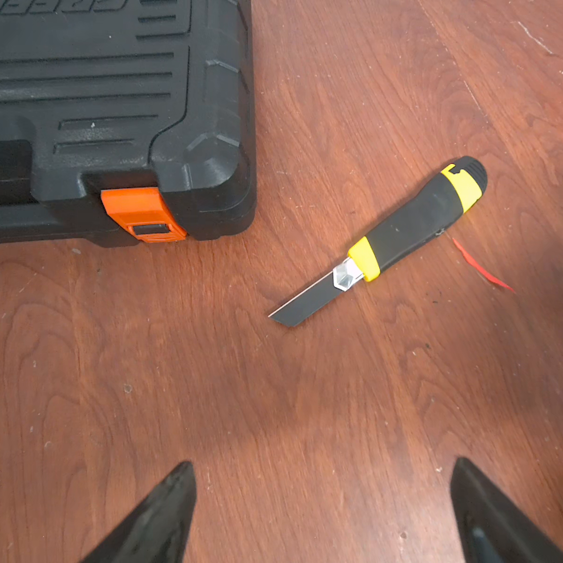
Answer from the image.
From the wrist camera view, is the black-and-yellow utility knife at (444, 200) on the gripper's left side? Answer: Nope
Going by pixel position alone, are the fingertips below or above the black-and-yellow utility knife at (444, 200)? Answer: The fingertips appear below the black-and-yellow utility knife at (444, 200) in the picture.
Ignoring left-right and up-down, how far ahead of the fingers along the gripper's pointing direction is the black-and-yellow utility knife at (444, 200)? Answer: About 7.8in, forward only.
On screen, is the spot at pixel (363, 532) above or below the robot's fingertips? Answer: The spot at pixel (363, 532) appears below the robot's fingertips in the 2D image.
